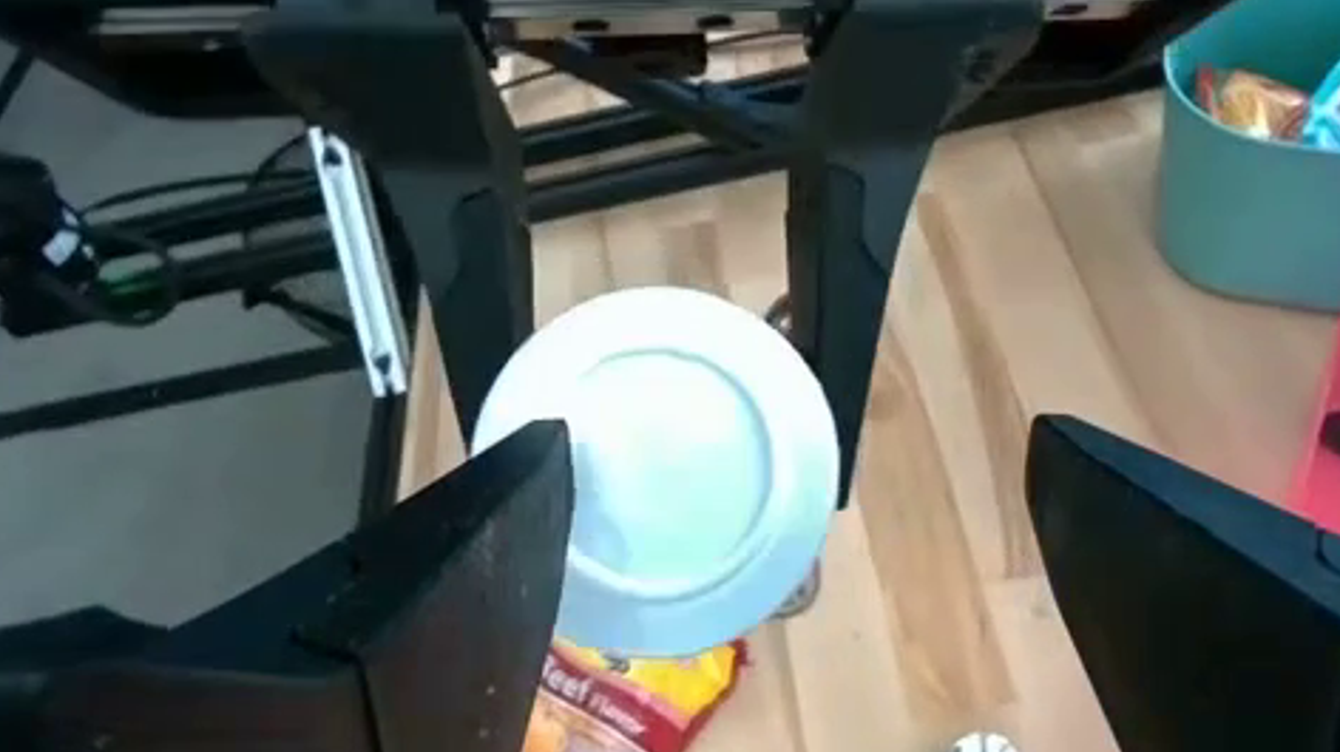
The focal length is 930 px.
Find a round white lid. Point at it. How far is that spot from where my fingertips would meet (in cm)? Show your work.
Where the fingertips would meet: pixel (822, 469), depth ≈ 10.9 cm
Round white lid: pixel (682, 390), depth ≈ 11.4 cm
Forward = object depth - fingertip depth = 11.4 - 10.9 = 0.5 cm
Right of the fingertips ≈ -1.7 cm
Down from the fingertips ≈ -0.9 cm
Total distance = √(forward² + right² + down²) = √(0.5² + (-1.7)² + (-0.9)²) = 2.0 cm
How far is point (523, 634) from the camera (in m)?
0.09
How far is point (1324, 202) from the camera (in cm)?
37.8
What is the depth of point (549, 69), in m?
0.66
